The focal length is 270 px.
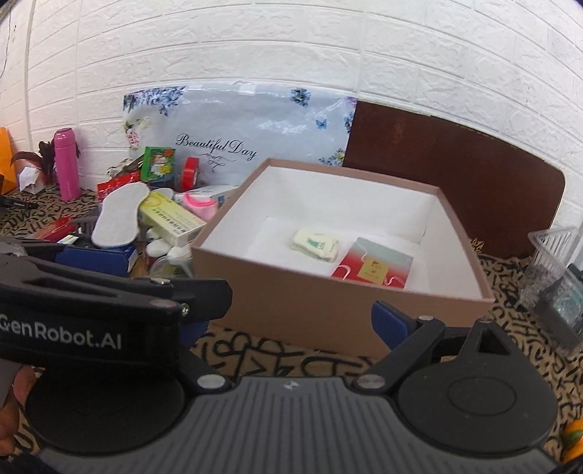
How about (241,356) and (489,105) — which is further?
(489,105)

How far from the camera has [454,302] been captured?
0.679 feet

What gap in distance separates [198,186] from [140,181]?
0.13 meters

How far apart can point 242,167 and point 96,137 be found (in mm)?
424

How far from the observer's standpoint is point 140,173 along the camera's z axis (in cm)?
42.8

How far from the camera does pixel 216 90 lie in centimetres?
41.5

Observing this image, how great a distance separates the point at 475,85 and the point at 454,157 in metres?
0.15

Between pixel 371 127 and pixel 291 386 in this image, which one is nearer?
pixel 291 386

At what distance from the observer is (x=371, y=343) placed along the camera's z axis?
26.1cm

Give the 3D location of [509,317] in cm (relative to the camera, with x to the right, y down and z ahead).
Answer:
(34.7, 12.6, 31.8)

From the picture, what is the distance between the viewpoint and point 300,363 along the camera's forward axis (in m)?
0.27

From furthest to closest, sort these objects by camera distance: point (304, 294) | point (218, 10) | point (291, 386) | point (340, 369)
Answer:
point (218, 10), point (340, 369), point (304, 294), point (291, 386)

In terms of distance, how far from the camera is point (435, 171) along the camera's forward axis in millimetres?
414

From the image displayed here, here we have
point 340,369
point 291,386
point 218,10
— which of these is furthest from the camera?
point 218,10

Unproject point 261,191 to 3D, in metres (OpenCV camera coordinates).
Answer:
(-0.052, -0.075, 0.433)

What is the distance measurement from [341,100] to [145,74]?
0.41 metres

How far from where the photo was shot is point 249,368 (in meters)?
0.26

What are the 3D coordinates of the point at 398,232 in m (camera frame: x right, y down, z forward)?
(0.191, -0.010, 0.466)

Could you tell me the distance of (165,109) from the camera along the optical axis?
443mm

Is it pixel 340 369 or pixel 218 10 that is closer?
pixel 340 369

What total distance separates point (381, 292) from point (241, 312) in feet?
0.47

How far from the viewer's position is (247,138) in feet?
1.49

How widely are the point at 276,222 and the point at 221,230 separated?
0.20m
